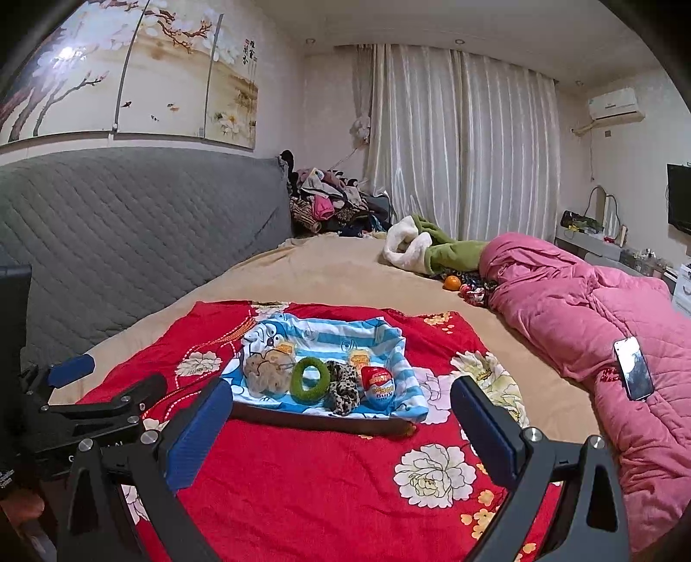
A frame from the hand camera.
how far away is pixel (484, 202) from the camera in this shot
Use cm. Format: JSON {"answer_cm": 237}
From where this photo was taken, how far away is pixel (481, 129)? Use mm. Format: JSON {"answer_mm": 2058}
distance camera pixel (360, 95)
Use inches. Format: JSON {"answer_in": 88}
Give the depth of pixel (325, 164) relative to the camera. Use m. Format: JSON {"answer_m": 2.58}
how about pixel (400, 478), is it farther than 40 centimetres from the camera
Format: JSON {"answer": false}
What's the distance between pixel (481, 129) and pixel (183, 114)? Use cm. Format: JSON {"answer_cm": 266}
